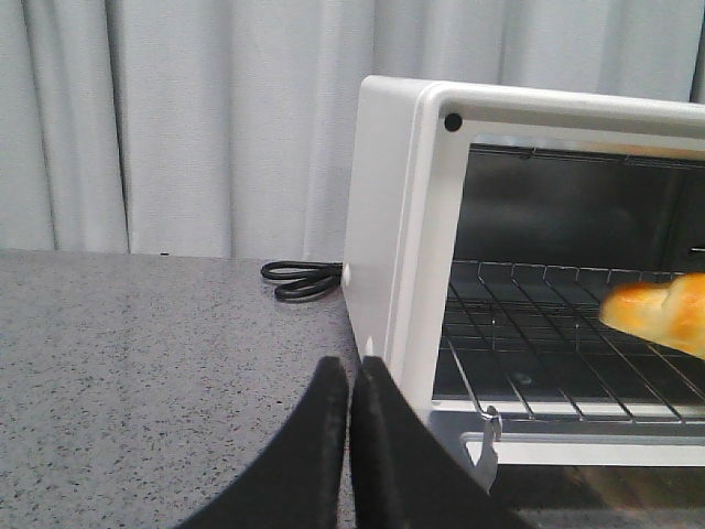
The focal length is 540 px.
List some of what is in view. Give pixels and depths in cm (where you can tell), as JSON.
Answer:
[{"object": "bread", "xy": [658, 313], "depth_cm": 28.6}, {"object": "black cord", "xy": [299, 281]}]

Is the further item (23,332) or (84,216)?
(84,216)

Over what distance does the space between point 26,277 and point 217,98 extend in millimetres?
250

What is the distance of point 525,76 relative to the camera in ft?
1.893

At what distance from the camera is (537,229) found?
478 millimetres

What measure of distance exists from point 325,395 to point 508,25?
58.0cm

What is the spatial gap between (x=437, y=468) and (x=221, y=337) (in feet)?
1.240

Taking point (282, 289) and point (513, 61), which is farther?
point (513, 61)

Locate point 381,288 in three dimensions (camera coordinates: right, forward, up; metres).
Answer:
(0.015, 0.289, -0.024)

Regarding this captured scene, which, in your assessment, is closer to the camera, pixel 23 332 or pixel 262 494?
pixel 262 494

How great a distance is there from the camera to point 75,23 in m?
0.512

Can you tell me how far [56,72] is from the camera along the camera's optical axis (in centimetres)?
53.4

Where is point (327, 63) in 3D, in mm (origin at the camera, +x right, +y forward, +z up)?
(-25, 533, 175)

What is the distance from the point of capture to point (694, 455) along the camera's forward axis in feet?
0.874

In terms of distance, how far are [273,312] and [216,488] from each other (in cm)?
21.4

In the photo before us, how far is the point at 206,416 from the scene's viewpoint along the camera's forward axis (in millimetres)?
332

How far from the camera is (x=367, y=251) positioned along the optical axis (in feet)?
1.123

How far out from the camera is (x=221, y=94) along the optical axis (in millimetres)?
558
